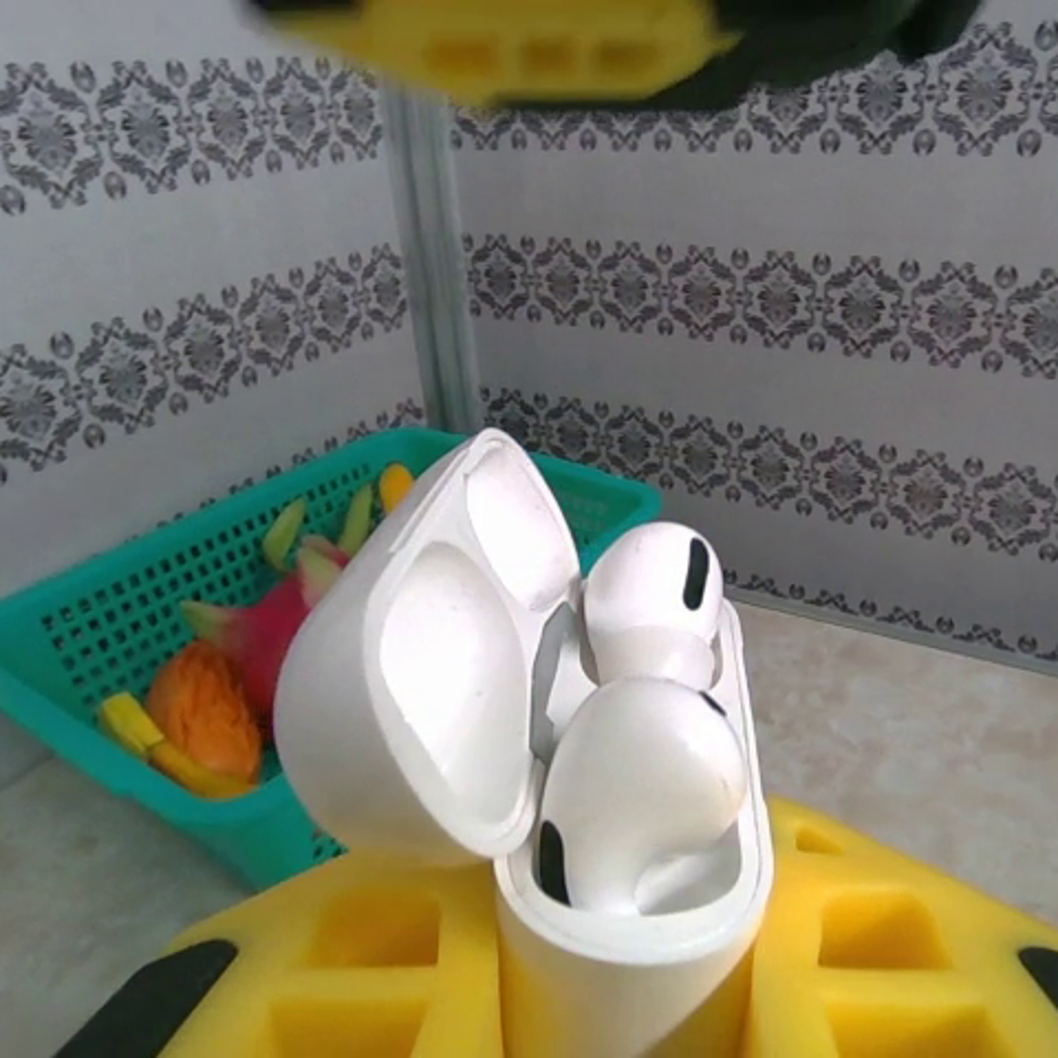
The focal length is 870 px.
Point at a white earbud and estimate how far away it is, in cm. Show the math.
Position in the image: (644, 787)
Opposite edges: (604, 910), (679, 687)
Size in the image = sqrt((679 - 604)**2 + (910 - 687)**2) = 235 px
Actual size ~ 1.7 cm
Distance = focal length * actual size / size in the image = 870 * 1.7 / 235 = 6.3 cm
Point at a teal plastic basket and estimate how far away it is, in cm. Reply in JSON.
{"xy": [82, 638], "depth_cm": 51.4}
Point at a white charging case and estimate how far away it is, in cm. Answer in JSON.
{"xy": [435, 682], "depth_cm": 6.3}
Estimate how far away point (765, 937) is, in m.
0.063
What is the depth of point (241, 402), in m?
0.608
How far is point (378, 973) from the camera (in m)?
0.060
